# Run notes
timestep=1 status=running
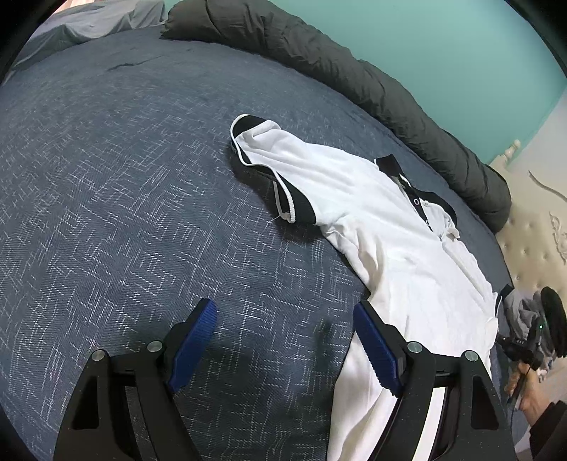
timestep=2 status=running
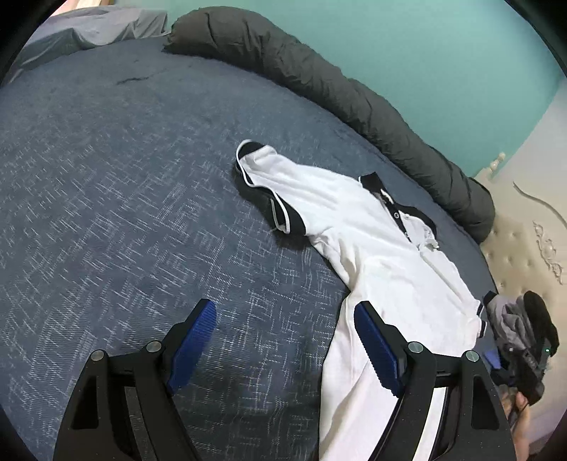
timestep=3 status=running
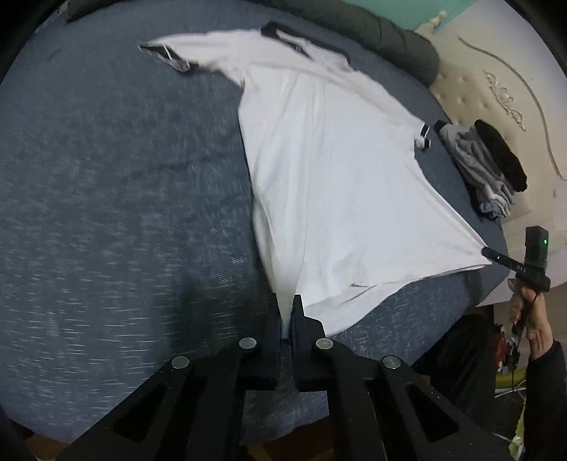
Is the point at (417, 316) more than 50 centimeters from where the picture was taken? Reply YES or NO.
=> NO.
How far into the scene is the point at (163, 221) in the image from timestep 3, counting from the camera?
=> The camera is separated from the point at (163, 221) in the image from timestep 3 by 17.3 centimeters.
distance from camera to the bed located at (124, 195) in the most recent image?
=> The bed located at (124, 195) in the most recent image sits 15.9 centimeters from the camera.
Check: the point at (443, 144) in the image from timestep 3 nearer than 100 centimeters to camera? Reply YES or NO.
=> YES.
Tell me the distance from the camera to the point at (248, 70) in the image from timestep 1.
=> Measured from the camera, the point at (248, 70) in the image from timestep 1 is 39.5 centimeters away.
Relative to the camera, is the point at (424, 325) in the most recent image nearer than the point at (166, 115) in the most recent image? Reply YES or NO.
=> NO.
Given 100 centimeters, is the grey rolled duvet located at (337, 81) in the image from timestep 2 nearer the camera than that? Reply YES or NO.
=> YES.
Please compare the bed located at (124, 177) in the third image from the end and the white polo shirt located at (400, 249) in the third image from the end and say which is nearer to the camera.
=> Weighing the bed located at (124, 177) in the third image from the end against the white polo shirt located at (400, 249) in the third image from the end for camera distance, the nearer is the bed.
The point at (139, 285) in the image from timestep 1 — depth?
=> The camera is separated from the point at (139, 285) in the image from timestep 1 by 10.2 centimeters.
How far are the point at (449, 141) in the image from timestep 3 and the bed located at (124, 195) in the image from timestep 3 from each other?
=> The vector from the point at (449, 141) in the image from timestep 3 to the bed located at (124, 195) in the image from timestep 3 has a length of 91.7 centimeters.
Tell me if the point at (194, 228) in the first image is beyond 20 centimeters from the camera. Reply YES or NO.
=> NO.
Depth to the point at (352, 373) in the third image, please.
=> From where the picture was taken, the point at (352, 373) in the third image is about 6.0 centimeters away.
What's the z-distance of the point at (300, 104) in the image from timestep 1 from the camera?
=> Looking through the camera, the point at (300, 104) in the image from timestep 1 is about 37.1 centimeters away.
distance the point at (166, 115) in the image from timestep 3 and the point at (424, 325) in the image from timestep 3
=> Taking depth into account, the point at (166, 115) in the image from timestep 3 and the point at (424, 325) in the image from timestep 3 are 45.6 centimeters apart.
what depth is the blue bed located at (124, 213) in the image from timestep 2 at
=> The blue bed located at (124, 213) in the image from timestep 2 has a depth from the camera of 14.3 centimeters.
